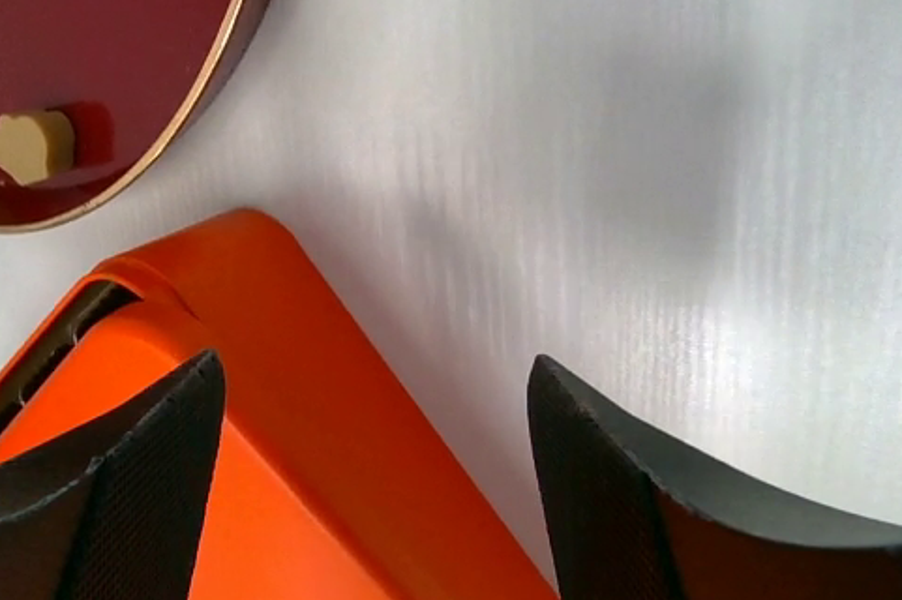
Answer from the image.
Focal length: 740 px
Prompt: Measure how far the cream heart at pixel column 32, row 145 is from the gripper's fingertips.
Response: Looks like 16.1 cm.

